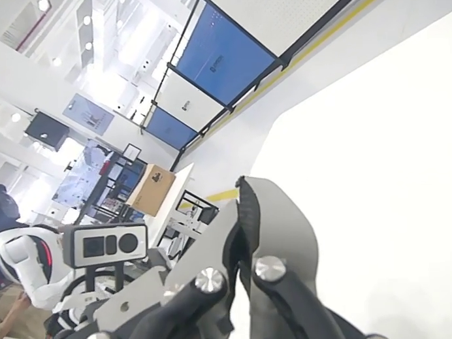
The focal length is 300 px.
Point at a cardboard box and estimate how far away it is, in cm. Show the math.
Pixel: (149, 193)
Opposite edges: (140, 211), (161, 168)
Apparent span = √((161 - 140)² + (211 - 168)²) = 48 px
True span ≈ 27.4 cm
Depth = focal length × true span / apparent span = 300 × 27.4 / 48 = 171.2 cm
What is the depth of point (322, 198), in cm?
41.6
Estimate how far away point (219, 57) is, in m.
3.220
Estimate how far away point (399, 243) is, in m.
0.280
